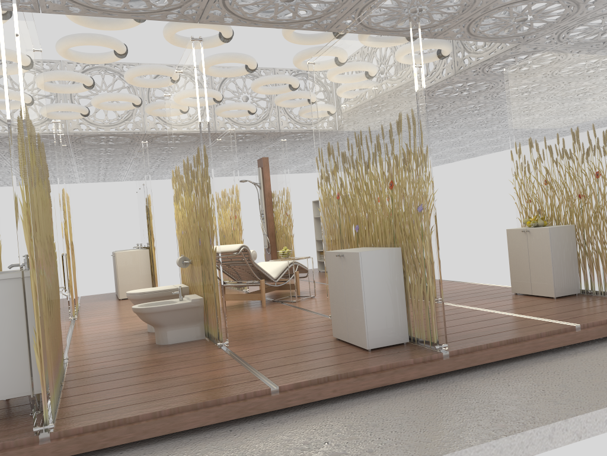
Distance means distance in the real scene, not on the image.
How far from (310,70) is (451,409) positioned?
11.6 feet

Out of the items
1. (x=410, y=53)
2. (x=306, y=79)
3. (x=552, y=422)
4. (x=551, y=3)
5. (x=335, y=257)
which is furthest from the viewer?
(x=306, y=79)

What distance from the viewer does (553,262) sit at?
5.32 metres

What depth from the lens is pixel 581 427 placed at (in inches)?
109

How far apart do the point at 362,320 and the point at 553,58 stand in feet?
12.2

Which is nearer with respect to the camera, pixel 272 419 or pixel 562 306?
pixel 272 419

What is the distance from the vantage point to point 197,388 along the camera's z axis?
327 centimetres

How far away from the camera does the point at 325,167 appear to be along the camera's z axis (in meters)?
5.10

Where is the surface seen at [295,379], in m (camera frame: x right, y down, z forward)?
(-0.05, 0.95, 3.28)

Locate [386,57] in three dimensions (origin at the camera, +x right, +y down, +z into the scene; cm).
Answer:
(62, -127, 394)

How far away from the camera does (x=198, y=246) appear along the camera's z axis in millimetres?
4813

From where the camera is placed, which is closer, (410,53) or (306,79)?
(410,53)

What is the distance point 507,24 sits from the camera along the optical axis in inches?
208

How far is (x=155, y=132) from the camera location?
9162mm

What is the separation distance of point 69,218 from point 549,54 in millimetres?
6322

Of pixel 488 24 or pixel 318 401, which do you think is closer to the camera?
pixel 318 401

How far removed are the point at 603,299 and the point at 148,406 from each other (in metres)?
4.33

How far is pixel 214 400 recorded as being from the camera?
302 cm

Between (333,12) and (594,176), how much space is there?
9.91 feet

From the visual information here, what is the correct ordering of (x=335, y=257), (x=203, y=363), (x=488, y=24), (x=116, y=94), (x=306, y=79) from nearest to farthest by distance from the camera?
(x=203, y=363)
(x=335, y=257)
(x=488, y=24)
(x=116, y=94)
(x=306, y=79)

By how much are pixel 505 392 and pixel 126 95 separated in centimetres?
652

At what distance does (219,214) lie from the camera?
942 centimetres

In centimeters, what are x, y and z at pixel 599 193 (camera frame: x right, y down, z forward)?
(291, -34, 517)
